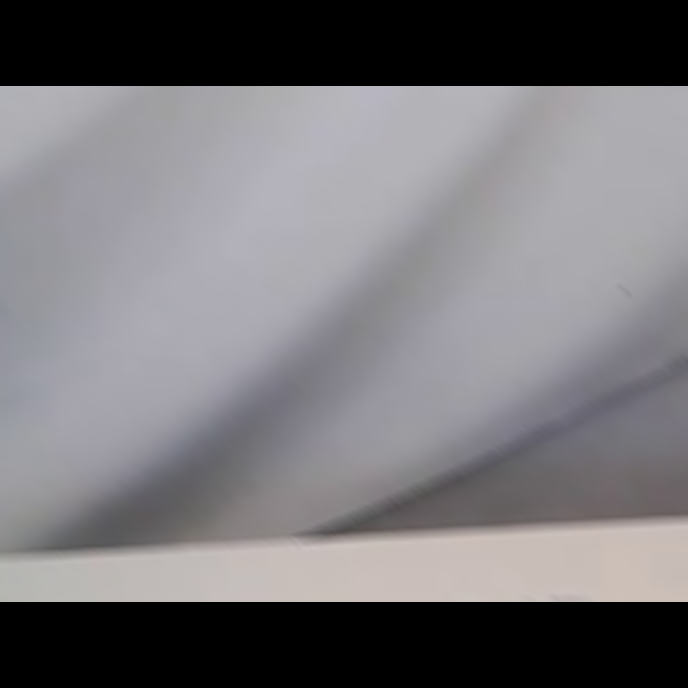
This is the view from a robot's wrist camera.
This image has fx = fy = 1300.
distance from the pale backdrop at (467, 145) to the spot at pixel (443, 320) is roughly 9.6 cm
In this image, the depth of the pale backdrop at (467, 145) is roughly 65.7 cm.
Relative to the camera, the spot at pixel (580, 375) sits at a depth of 71.1 cm.
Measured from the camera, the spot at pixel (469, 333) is 69.9 cm away.
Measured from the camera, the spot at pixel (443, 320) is 69.6 cm away.
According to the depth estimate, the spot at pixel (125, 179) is 65.7 cm from the camera.
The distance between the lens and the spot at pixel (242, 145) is 65.4 cm.
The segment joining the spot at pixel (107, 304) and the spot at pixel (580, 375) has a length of 25.3 cm.
